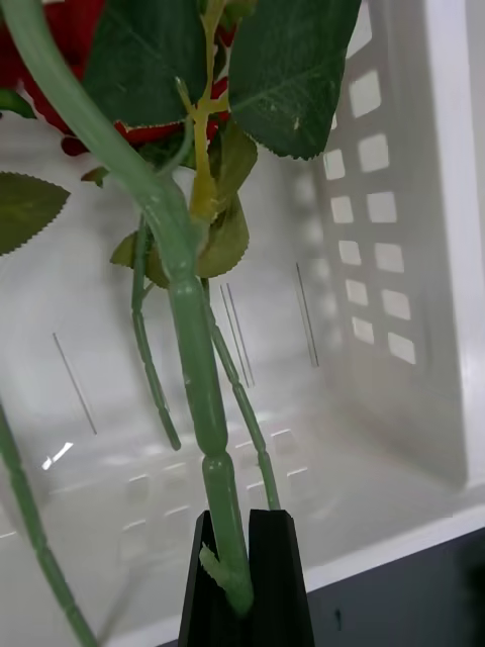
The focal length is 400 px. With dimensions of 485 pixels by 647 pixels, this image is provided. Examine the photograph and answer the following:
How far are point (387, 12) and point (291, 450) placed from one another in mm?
227

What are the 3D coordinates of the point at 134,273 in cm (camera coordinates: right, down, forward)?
(-5.7, -2.9, 22.2)

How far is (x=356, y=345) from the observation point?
25.7 centimetres

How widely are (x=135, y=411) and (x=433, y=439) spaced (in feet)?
0.587

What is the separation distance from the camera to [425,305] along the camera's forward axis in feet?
0.600

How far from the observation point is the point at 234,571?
0.081 m

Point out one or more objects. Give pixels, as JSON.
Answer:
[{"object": "red flower", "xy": [79, 38]}]

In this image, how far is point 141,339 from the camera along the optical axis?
0.814 ft

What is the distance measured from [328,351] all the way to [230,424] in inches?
3.27

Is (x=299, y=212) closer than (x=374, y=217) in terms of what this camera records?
No

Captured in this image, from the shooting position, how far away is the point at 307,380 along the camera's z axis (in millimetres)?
274

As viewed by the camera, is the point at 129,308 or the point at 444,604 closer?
the point at 129,308

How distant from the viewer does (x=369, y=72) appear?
0.552 ft

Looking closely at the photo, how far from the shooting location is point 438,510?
194 mm

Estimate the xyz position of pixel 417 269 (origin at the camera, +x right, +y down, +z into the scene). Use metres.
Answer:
(0.082, -0.025, 0.180)

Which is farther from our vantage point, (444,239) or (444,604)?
(444,604)

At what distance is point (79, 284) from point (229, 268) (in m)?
0.106

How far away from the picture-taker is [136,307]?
0.240m
